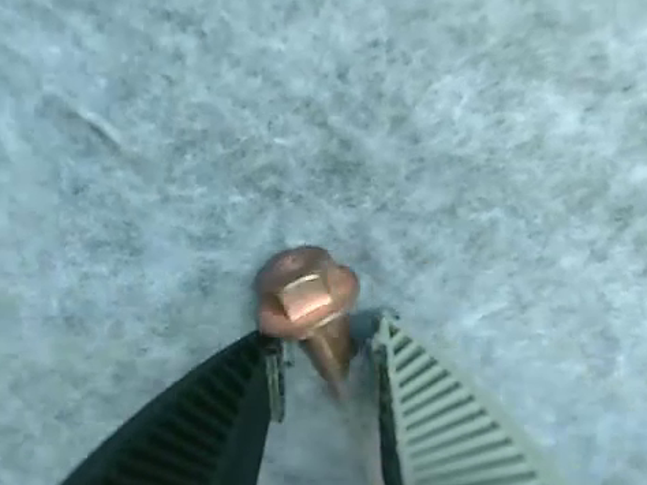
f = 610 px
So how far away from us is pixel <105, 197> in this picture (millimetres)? ~116 mm
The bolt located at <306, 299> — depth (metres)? ~0.112 m
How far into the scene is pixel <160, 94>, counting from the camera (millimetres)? ~107 mm
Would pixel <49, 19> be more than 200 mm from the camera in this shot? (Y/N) N
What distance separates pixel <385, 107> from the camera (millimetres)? ~107 mm
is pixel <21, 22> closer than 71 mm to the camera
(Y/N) N
